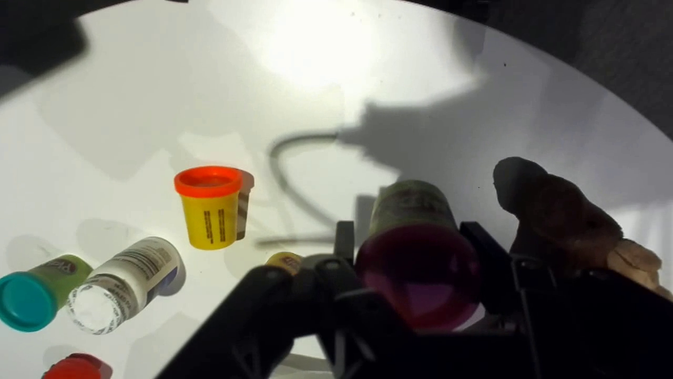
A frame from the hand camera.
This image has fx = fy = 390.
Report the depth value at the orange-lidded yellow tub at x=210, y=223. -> Approx. 11.7 in
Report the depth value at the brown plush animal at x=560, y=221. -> Approx. 10.8 in
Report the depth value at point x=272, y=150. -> Approx. 12.6 in
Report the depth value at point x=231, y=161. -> Approx. 12.8 in
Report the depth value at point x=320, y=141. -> Approx. 12.3 in
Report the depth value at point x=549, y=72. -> Approx. 11.1 in
